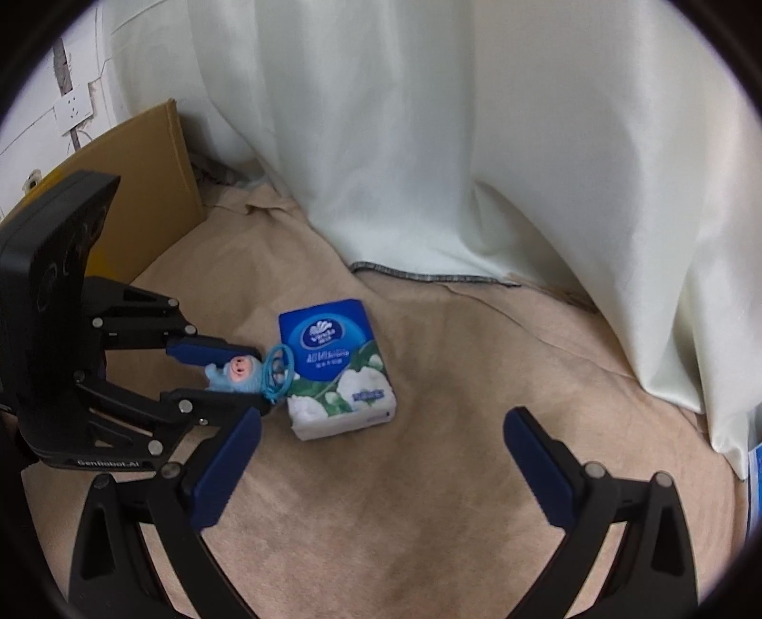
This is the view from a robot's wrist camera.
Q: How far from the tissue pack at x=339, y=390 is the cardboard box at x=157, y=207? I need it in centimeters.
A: 29
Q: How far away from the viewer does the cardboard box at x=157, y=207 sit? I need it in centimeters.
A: 23
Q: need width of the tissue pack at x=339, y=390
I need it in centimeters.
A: 4
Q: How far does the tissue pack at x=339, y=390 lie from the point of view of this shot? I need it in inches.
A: 5
